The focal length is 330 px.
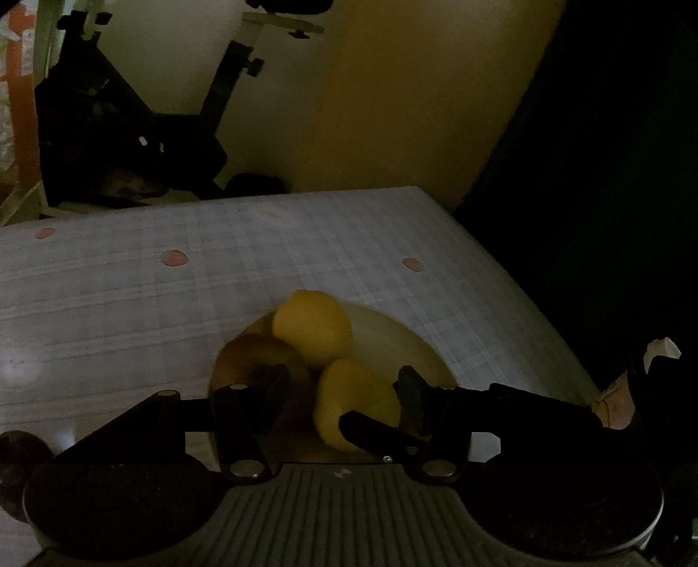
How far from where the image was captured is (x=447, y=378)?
0.254m

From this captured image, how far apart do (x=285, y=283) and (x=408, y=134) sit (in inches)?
13.92

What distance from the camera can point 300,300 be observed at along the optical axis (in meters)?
0.222

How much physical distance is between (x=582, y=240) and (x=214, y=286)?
0.498 meters

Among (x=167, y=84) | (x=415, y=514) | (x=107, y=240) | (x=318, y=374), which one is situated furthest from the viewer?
(x=167, y=84)

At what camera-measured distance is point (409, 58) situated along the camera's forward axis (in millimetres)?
393

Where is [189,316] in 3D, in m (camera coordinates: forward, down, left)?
(0.249, 0.020, 0.130)

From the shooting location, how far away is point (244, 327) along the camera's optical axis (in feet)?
0.851

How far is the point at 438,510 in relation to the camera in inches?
1.82

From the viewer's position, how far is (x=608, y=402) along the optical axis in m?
0.242

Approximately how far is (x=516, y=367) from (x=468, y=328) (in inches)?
2.87

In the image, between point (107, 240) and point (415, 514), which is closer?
point (415, 514)

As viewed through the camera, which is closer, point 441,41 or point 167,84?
point 441,41

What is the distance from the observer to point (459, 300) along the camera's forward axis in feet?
1.207

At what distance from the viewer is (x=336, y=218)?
0.408m

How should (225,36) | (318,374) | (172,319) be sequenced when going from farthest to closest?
(225,36)
(172,319)
(318,374)

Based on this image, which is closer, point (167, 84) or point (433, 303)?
point (433, 303)

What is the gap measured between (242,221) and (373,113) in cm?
28.5

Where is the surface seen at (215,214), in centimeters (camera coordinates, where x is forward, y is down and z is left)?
(34.6, -9.0, 14.9)

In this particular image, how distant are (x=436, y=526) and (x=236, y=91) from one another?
1.039m

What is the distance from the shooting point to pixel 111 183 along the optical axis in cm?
84.4

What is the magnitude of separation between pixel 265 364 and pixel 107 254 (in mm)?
223

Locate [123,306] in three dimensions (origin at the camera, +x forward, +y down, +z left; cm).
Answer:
(23.1, 1.2, 19.0)
